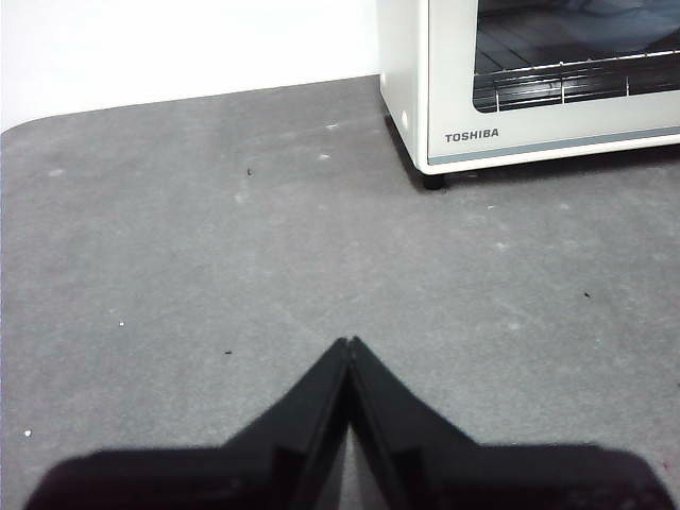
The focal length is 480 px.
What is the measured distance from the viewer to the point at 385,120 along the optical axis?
21.77 inches

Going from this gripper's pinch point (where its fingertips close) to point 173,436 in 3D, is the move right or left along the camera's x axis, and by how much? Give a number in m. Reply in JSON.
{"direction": "left", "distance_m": 0.088}

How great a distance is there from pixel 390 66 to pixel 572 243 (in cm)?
24.4

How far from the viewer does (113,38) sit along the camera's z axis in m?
0.620

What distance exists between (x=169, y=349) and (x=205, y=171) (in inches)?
9.58

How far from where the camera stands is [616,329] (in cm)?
27.1

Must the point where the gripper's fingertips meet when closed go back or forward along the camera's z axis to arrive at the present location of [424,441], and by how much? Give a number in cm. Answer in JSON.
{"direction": "back", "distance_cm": 4.4}

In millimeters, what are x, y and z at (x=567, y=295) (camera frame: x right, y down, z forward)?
(134, 25, 296)

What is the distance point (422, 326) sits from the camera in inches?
11.26

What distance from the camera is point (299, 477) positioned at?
6.8 centimetres

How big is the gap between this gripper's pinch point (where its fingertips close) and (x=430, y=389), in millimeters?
138

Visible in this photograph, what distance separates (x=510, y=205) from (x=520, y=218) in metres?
0.019

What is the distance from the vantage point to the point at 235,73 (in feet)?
2.174

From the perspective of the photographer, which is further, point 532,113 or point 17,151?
point 17,151

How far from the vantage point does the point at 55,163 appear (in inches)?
21.03

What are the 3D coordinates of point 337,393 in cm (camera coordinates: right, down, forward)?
(-0.2, 2.8, 9.9)

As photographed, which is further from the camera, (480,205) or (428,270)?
(480,205)

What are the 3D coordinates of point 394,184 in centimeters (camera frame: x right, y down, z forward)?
(4.2, -6.4, 43.0)

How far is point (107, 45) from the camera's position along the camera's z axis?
0.623 meters

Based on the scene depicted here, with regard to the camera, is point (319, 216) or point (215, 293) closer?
point (215, 293)

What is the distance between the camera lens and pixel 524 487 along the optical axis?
0.051 meters

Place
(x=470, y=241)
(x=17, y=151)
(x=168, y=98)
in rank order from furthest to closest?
(x=168, y=98)
(x=17, y=151)
(x=470, y=241)

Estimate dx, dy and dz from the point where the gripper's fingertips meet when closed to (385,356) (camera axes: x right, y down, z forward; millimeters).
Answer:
(20, 27, 147)

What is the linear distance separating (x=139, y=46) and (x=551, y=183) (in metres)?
0.537

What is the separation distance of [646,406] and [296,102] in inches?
20.56

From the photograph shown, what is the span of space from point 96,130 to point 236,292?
1.359 ft

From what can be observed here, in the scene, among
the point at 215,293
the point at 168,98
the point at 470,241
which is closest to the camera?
the point at 215,293
